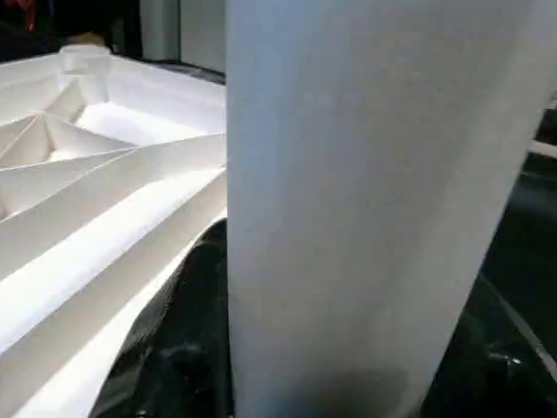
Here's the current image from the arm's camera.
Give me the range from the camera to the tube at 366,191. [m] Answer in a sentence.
From the look of it, the tube at 366,191 is 0.050 m from the camera.
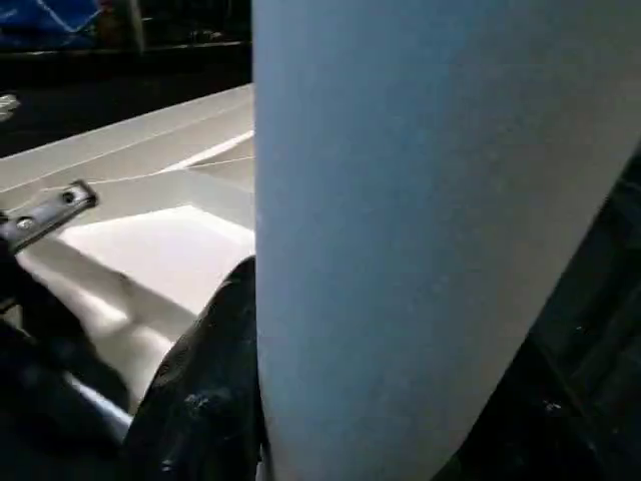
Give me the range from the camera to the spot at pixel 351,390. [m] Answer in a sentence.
From the look of it, the spot at pixel 351,390 is 0.061 m from the camera.
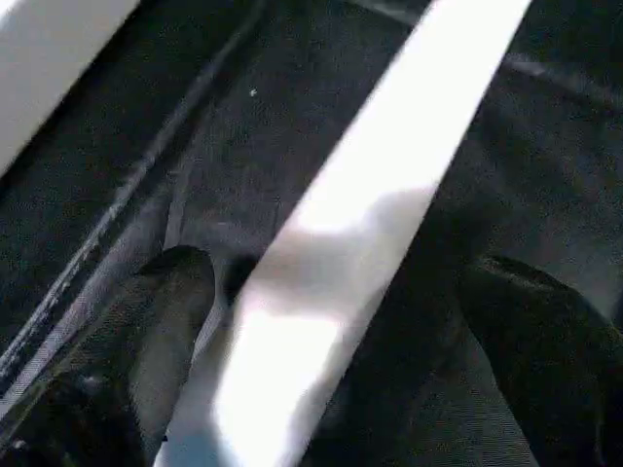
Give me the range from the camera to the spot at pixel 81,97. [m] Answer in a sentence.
From the look of it, the spot at pixel 81,97 is 0.171 m from the camera.
